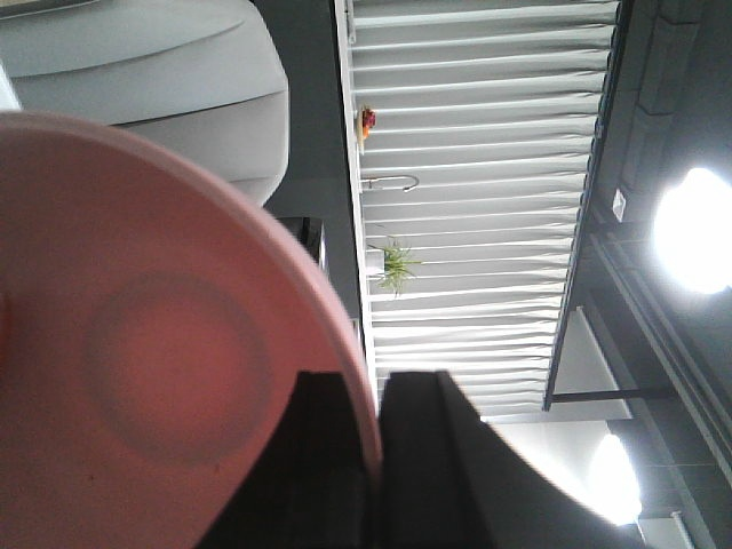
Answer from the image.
Q1. Where along the depth axis is pixel <504, 494>, counting from the camera?
A1. 0.079 m

Q2. Is distance camera to pixel <329, 438> smaller than 0.2 m? (Y/N)
A2. Y

Q3. Can you tell how far pixel <157, 48> is from the camera?
A3. 0.895 m

Q4. Between pixel <332, 379> and pixel <157, 48>, what's the distance?
A4. 0.917 m

Q5. Report the depth value at pixel <94, 262>.
A5. 0.155 m

Q6. How much distance separates the camera from pixel <227, 225>?
A6. 0.137 m

Q7. Can you tell how far pixel <332, 379> is from the camera?
A7. 0.113 m

